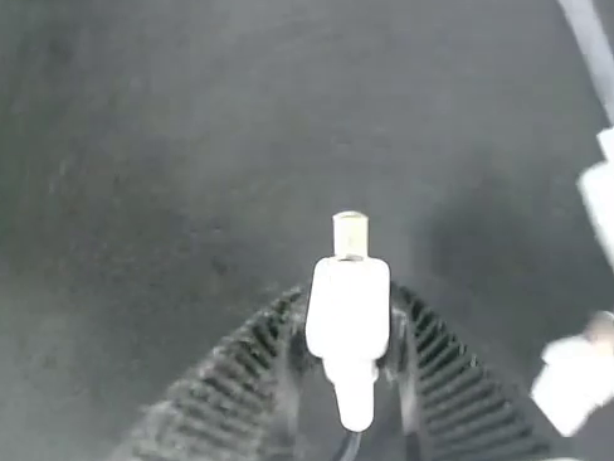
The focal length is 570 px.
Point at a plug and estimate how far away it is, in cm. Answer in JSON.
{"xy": [347, 266], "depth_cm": 12.2}
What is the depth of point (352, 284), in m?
0.121
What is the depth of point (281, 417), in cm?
9.5
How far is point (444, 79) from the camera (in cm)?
14.5
